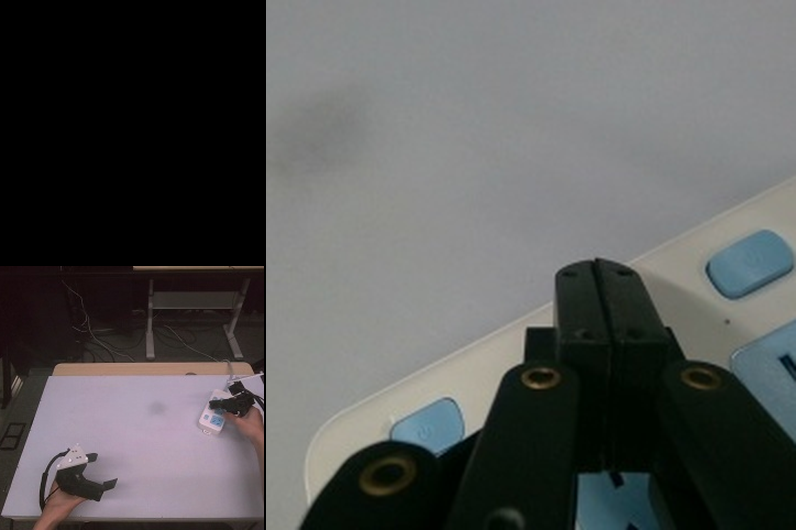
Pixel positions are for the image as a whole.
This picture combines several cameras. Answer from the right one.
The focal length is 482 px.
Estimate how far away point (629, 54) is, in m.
0.188
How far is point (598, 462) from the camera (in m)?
0.078
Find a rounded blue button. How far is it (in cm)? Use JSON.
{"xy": [748, 264], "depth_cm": 10.9}
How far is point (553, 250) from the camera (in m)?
0.156
